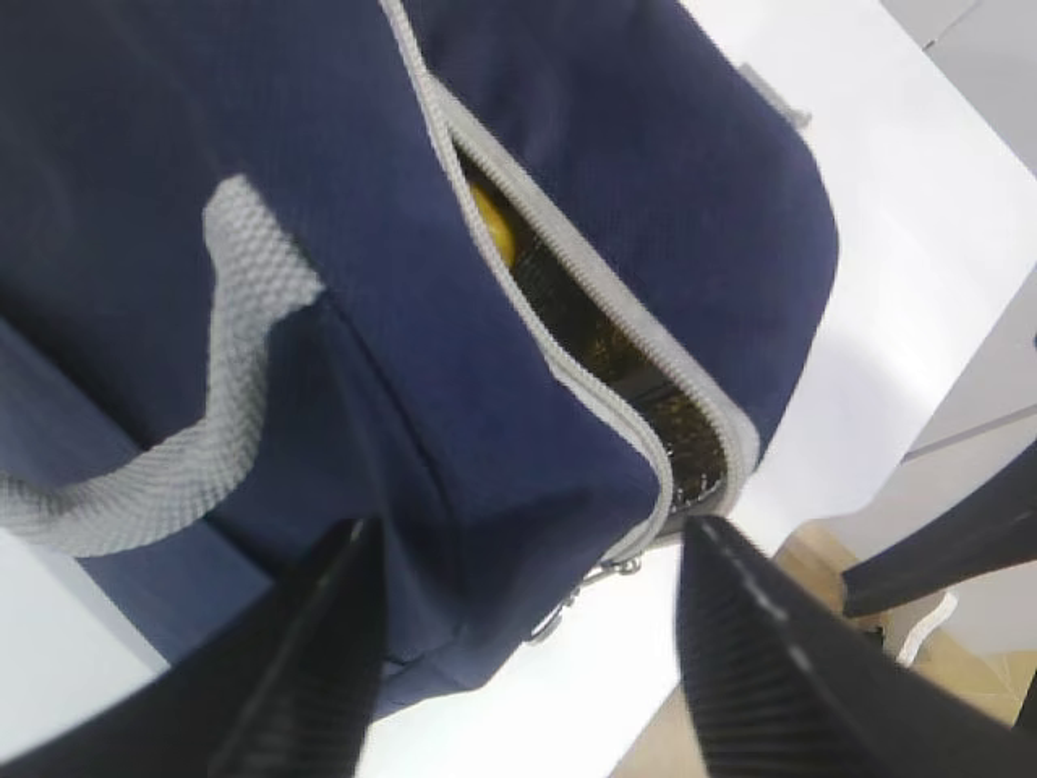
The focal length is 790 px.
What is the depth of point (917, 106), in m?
0.586
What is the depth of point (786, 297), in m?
0.170
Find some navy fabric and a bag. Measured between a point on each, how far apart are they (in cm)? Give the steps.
Navy fabric: pixel (689, 185), depth ≈ 16.9 cm
Bag: pixel (276, 336), depth ≈ 10.8 cm
Offset across the image ≈ 7.7 cm
Depth offset = 16.9 - 10.8 = 6.1 cm
Total distance = √(offset across the image² + depth offset²) = √(7.7² + 6.1²) = 9.8 cm
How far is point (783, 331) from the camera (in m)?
0.170
